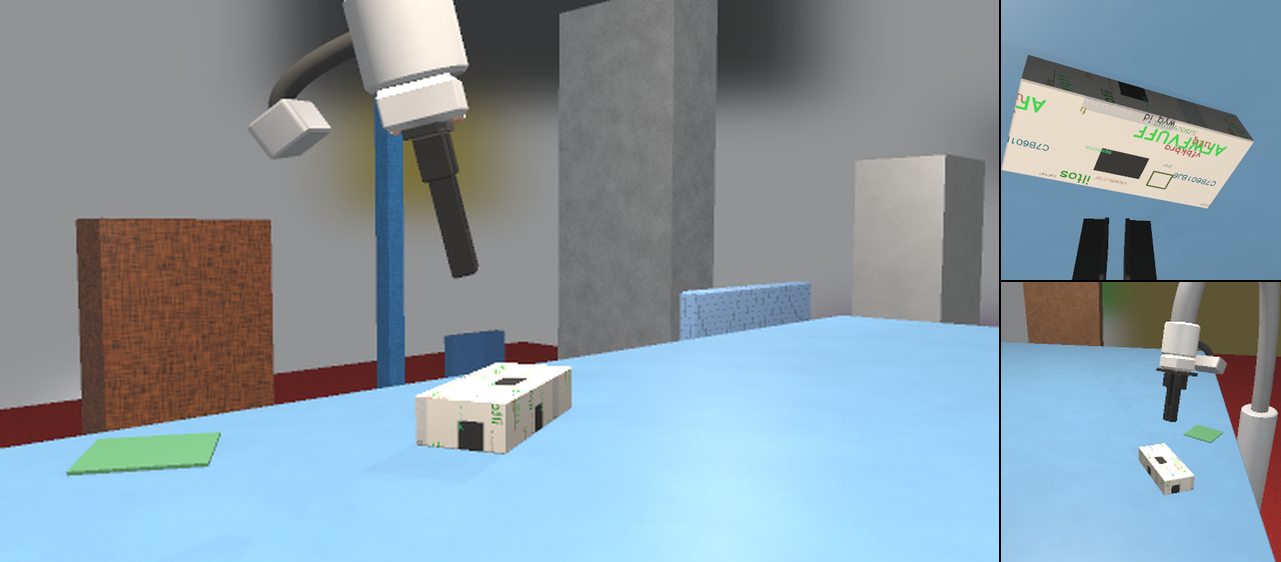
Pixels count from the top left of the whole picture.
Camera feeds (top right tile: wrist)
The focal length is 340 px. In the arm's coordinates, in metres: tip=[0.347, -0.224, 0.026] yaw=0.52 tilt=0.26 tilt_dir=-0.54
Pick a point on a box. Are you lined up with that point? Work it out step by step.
Box: pixel (1120, 136)
Where the gripper would land: (1103, 125)
Error right in the image ≈ 0.009 m
Error up in the image ≈ -0.007 m
Image right, in the arm's axes = (cos(yaw), sin(yaw)) = (cos(0.52), sin(0.52)) = (0.868, 0.497)
Image up, in the arm's axes = (-sin(yaw), cos(yaw)) = (-0.497, 0.868)
Move = error right × image right + error up × image up = 0.009 × (0.868, 0.497) + (-0.007) × (-0.497, 0.868) = (0.011, -0.002) m
Target = tip + move = (0.347, -0.224) + (0.011, -0.002) = (0.358, -0.226) m
Length of the move = √(0.011² + (-0.002)²) = 0.011 m
Lined up (within 0.02 m)? 0.011 < 0.02, so yes
